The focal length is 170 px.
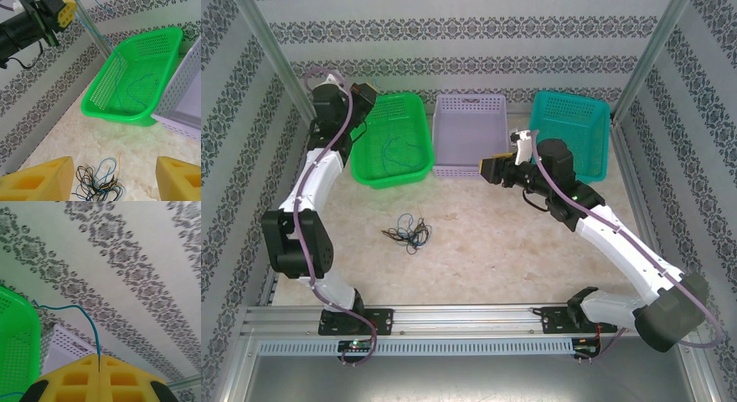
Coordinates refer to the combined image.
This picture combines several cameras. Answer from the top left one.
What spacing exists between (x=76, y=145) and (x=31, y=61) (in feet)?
1.27

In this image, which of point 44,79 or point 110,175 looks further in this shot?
point 44,79

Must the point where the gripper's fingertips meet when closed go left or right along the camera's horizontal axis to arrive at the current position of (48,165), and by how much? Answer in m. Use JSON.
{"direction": "left", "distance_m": 0.033}

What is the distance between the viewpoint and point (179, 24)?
513mm

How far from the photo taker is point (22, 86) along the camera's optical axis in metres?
0.69

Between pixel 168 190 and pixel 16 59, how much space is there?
70.9 centimetres

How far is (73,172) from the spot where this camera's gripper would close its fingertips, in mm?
25

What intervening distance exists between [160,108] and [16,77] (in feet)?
1.83

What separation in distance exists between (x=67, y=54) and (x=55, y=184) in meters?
0.76

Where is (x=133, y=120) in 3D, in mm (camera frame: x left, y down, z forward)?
(-77, 46, 381)

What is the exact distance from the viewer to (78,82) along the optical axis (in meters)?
0.84

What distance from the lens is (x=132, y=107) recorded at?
532mm

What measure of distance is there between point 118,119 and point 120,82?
0.26 m

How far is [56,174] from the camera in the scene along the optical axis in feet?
0.24

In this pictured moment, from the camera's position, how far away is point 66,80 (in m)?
0.80

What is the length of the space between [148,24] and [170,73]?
0.865ft

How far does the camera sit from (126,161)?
0.43m

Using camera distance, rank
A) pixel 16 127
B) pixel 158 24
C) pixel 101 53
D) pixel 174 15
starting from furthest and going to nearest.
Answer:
pixel 101 53
pixel 16 127
pixel 158 24
pixel 174 15

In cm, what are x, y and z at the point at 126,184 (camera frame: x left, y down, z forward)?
(-6.3, 20.3, 38.9)

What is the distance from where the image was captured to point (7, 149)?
0.70 metres

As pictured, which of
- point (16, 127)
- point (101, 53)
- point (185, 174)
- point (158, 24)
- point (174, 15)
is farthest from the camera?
point (101, 53)

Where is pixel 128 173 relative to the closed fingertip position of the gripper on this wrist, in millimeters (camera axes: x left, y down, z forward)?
(-62, 146, 311)

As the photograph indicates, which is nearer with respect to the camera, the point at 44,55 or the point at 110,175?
the point at 110,175

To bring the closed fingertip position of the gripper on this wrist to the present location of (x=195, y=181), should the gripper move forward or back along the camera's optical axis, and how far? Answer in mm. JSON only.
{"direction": "back", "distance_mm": 24}

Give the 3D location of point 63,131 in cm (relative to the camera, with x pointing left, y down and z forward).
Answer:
(14.7, 12.5, 67.1)

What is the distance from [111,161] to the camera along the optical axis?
45.5cm
